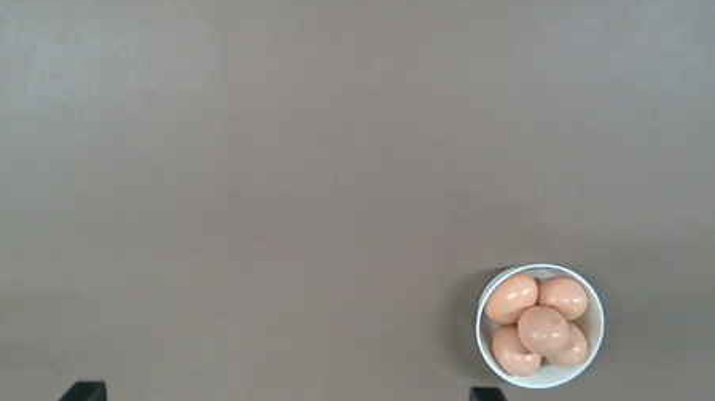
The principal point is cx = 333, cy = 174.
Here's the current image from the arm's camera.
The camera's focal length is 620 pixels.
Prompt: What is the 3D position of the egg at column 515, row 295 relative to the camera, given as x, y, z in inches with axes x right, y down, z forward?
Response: (6.6, 4.4, 22.3)

